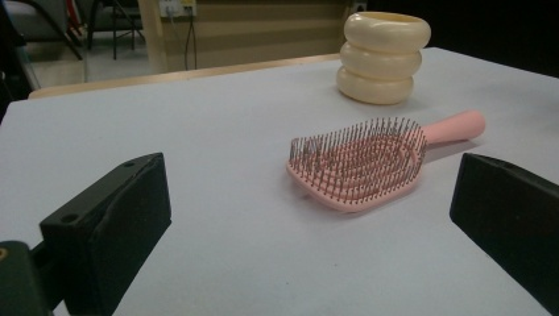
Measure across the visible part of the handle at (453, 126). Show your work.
Actual size ≈ 2.3 cm
Endpoints: (451, 117), (458, 140)
Apparent size = √((458 - 451)² + (140 - 117)²) = 24 px
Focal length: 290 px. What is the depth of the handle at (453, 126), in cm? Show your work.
Distance = focal length × actual size / apparent size = 290 × 2.3 / 24 = 27.8 cm
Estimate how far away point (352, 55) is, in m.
0.355
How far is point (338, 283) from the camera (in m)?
0.158
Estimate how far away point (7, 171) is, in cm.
22.4
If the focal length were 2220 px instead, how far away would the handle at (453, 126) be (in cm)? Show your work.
Distance = focal length × actual size / apparent size = 2220 × 2.3 / 24 = 212.8 cm
